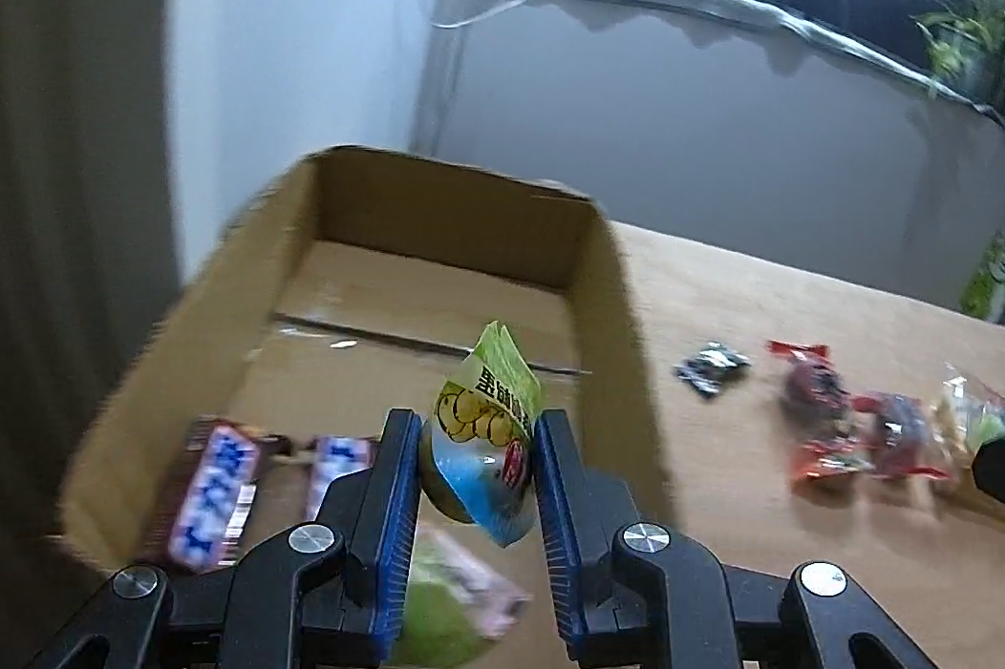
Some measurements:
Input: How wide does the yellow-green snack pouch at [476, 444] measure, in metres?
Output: It's about 0.020m across.
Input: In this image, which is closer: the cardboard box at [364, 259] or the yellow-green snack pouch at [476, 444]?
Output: the yellow-green snack pouch
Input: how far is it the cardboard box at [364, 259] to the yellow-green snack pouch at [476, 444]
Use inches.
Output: approx 9.8in
